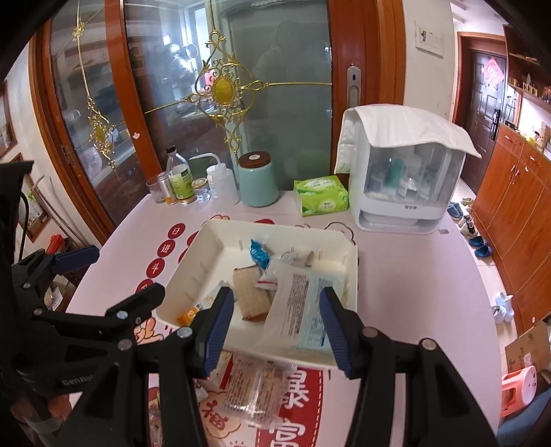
> Tell me which of the white dispenser at column 402, row 155 and the mint canister is more distant from the lens.
The mint canister.
> Can the hand, opened 4 cm, get around the mint canister? True or false?
False.
> I'm wondering how far the white dispenser at column 402, row 155 is from the white snack tray at column 219, row 249.
44.9 cm.
